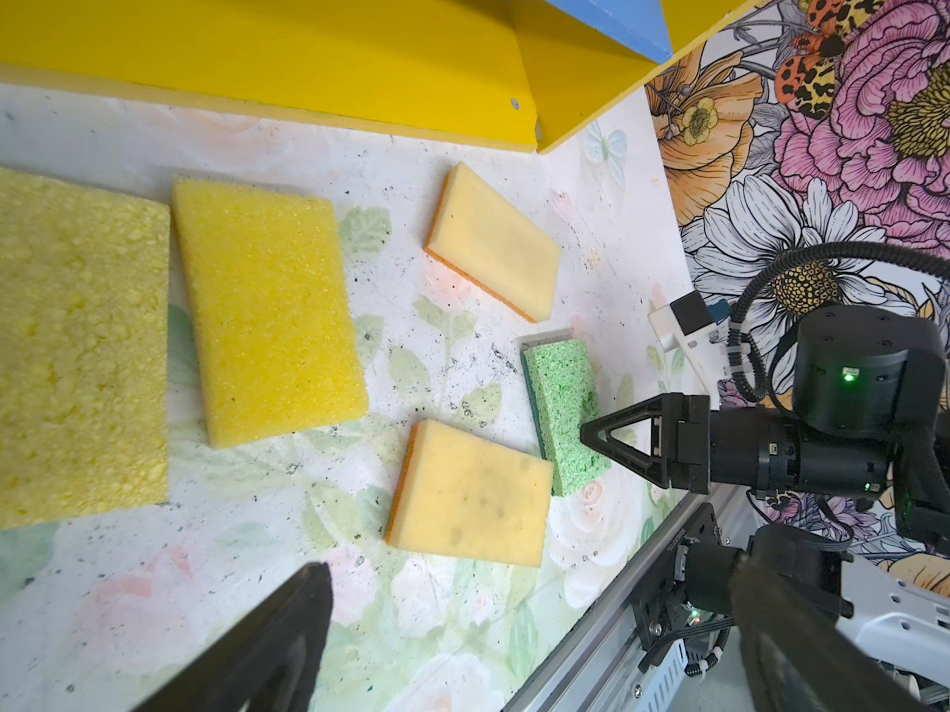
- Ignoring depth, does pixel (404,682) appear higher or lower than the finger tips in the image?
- Lower
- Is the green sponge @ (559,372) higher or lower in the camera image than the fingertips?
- Higher
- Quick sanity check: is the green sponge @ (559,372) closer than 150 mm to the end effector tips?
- No
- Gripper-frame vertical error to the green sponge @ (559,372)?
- 86 mm down
